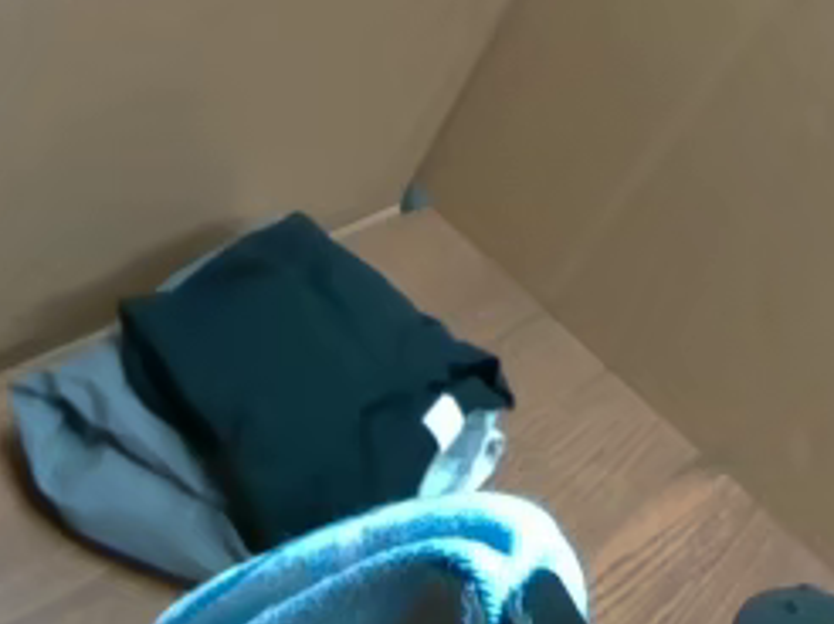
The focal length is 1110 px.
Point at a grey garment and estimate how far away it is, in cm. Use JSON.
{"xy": [113, 469], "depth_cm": 68.4}
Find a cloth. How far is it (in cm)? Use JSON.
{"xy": [296, 367], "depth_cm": 68.0}
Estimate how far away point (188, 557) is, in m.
0.679
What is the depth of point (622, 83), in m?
1.004
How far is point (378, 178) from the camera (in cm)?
107.9
